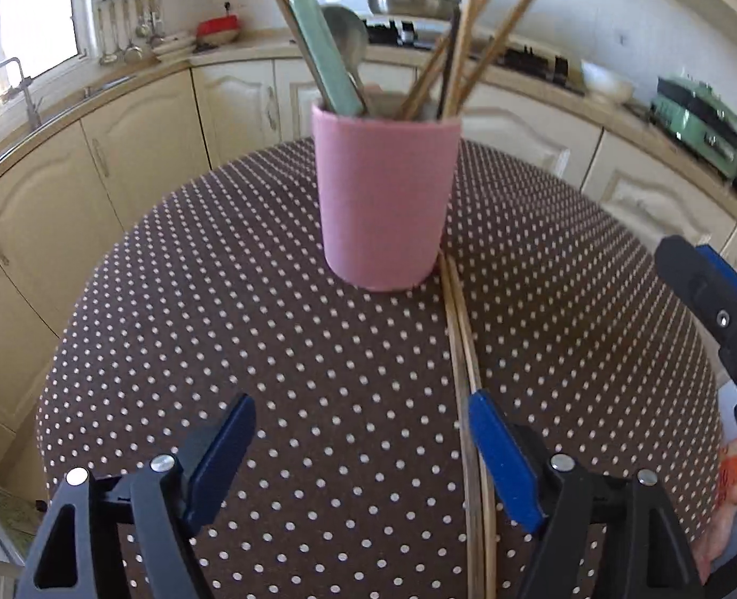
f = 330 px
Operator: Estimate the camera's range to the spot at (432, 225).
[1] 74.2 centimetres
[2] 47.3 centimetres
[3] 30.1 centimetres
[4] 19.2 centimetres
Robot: [4] 19.2 centimetres
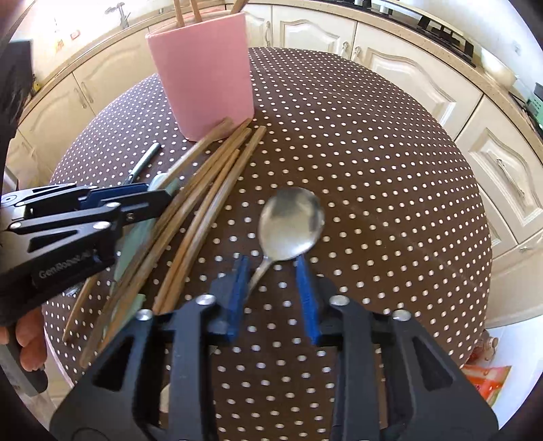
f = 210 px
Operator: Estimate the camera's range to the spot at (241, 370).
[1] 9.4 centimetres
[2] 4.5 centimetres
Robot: [1] 9.4 centimetres
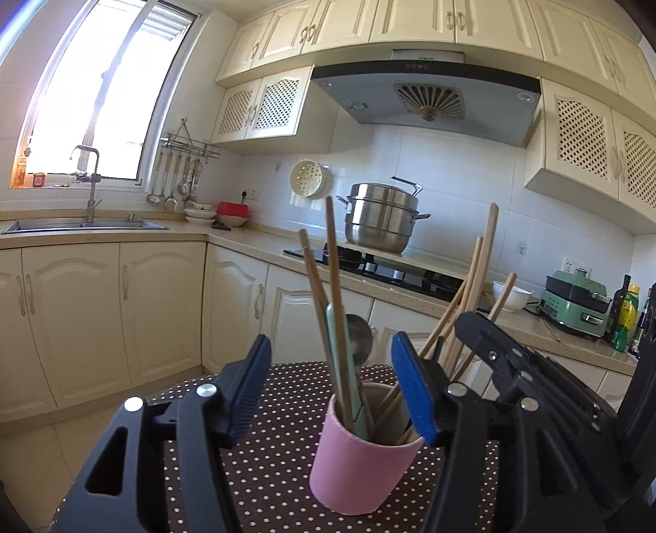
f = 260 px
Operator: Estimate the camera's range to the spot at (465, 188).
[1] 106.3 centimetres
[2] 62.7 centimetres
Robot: [1] 106.3 centimetres
